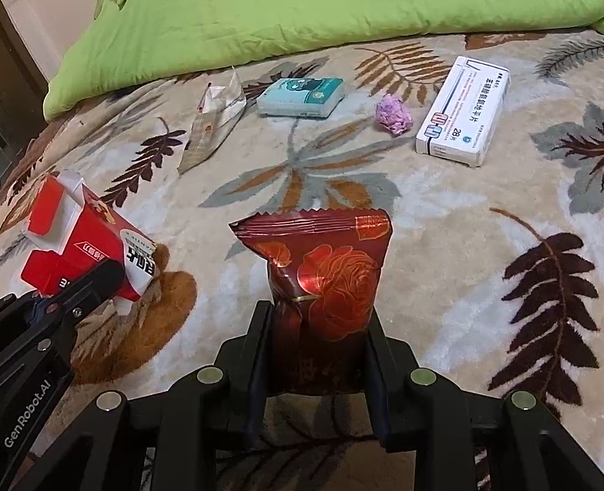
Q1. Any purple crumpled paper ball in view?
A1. Yes

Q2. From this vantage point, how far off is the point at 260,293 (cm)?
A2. 20.1 centimetres

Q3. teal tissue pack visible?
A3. Yes

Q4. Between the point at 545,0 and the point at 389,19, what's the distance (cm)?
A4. 23.5 centimetres

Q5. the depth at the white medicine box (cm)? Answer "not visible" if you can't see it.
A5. 22.3 centimetres

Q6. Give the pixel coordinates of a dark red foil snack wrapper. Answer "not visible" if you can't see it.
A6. 332,278

